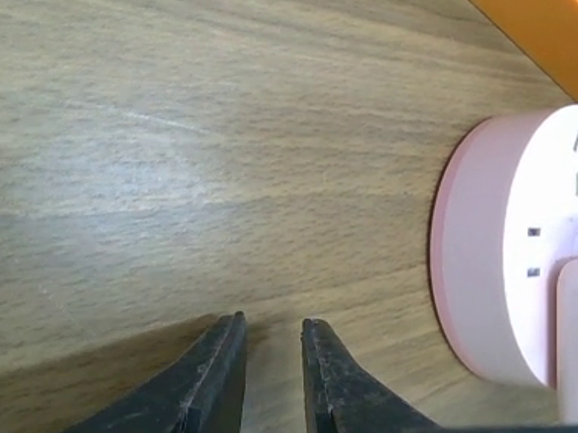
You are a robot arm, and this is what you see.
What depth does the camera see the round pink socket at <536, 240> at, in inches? 7.2 in
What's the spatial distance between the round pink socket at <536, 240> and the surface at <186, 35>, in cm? 11.8 cm
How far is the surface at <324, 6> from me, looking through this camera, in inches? 6.8 in
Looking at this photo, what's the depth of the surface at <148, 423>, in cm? 8.1 cm
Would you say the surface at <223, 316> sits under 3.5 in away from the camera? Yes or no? No
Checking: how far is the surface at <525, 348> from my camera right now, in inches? 7.1 in
